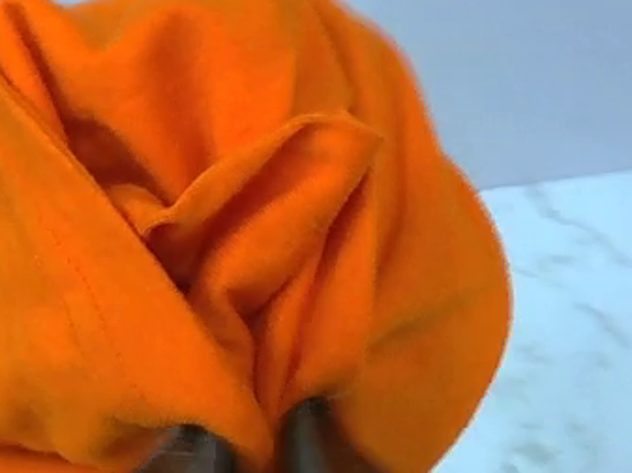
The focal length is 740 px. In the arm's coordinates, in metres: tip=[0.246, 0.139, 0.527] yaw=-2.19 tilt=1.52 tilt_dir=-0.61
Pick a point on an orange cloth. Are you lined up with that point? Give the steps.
Orange cloth: pixel (195, 213)
Where the gripper would land, going straight down: (260, 397)
Offset right in the picture ≈ 0.000 m
Offset up in the picture ≈ 0.011 m
Picture right, in the arm's axes = (cos(yaw), sin(yaw)) = (cos(-2.19), sin(-2.19)) = (-0.580, -0.814)
Picture up, in the arm's axes = (-sin(yaw), cos(yaw)) = (0.814, -0.580)
Move = offset right * picture right + offset up * picture up = 0.000 * (-0.580, -0.814) + 0.011 * (0.814, -0.580) = (0.009, -0.006) m
New position = tip + move = (0.246, 0.139) + (0.009, -0.006) = (0.255, 0.133) m
Length of the move = sqrt(0.009^2 + (-0.006)^2) = 0.011 m
Lined up (within 0.02 m)? 0.011 < 0.02, so yes
